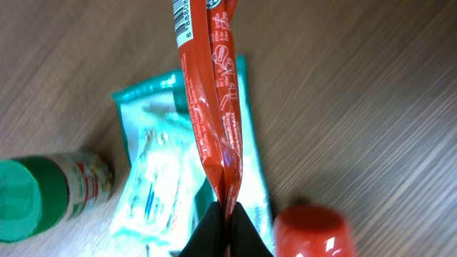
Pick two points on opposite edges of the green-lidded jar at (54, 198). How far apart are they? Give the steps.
True size ≈ 5.7 cm
Edge pixels: (51, 155), (57, 222)
Apparent size = √((57 - 51)² + (222 - 155)²) = 67 px
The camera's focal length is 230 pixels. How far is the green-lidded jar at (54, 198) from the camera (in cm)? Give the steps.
Depth = focal length · true size / apparent size = 230 · 5.7 / 67 = 19.6 cm
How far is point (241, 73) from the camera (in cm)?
21.8
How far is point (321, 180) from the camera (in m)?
0.21
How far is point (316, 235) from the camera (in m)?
0.16
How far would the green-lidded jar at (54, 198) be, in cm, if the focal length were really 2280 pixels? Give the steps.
Depth = focal length · true size / apparent size = 2280 · 5.7 / 67 = 194.0 cm
